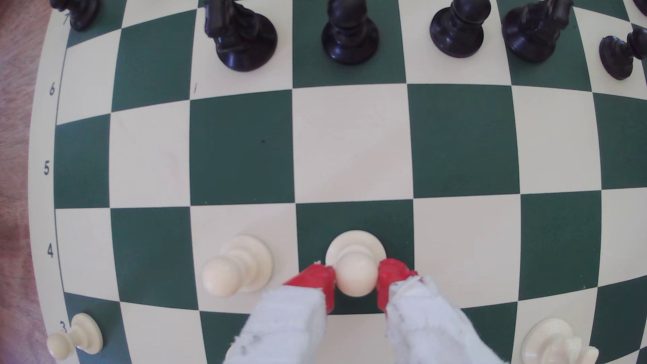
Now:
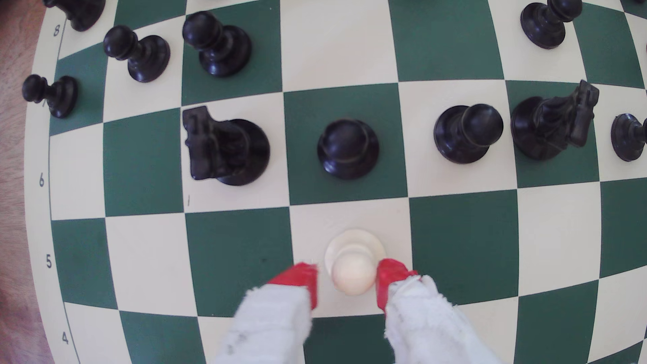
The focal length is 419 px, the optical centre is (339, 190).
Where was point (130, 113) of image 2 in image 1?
[149, 18]
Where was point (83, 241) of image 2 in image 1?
[85, 141]
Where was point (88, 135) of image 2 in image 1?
[105, 42]
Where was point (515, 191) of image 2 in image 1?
[509, 88]
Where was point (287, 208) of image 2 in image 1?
[290, 91]
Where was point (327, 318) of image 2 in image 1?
[323, 203]
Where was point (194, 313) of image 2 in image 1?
[188, 203]
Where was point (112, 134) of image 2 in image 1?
[128, 39]
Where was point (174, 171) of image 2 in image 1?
[184, 63]
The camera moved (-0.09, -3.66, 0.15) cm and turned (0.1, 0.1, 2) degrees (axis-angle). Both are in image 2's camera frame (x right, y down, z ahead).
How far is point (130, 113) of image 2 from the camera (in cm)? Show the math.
Same point in image 1: (149, 18)
Lens distortion: too large to triangulate
Depth ≈ 13.2 cm
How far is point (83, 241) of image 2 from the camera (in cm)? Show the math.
Same point in image 1: (85, 141)
Lens distortion: too large to triangulate
Depth ≈ 13.4 cm
